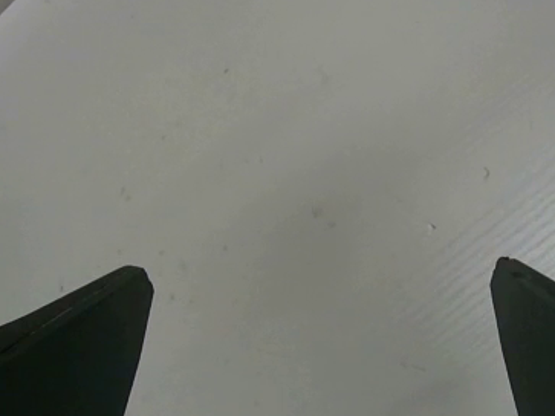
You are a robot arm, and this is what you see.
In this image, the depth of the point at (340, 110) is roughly 34.1 centimeters.
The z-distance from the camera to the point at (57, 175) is 44.7 centimeters.
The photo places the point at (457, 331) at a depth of 27.8 centimeters.
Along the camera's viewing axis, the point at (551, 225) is 26.8 centimeters out.
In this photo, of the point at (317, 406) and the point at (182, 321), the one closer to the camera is the point at (317, 406).
